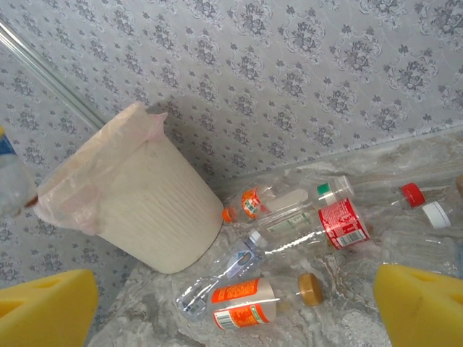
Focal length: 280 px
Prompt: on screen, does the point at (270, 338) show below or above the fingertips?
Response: The point at (270, 338) appears below the fingertips in the photo.

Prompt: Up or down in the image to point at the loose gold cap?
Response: Go down to aim at the loose gold cap.

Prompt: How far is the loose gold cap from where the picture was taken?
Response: Its depth is about 35.2 centimeters.

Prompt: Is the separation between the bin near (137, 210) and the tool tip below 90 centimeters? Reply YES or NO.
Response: YES

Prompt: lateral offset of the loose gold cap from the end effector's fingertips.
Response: Roughly 9.8 centimeters right for the loose gold cap.

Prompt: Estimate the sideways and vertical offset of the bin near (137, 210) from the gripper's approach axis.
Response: Go 16.4 centimeters left and 19.5 centimeters down.

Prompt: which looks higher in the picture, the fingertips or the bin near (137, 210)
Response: The bin near (137, 210) is higher in the picture.

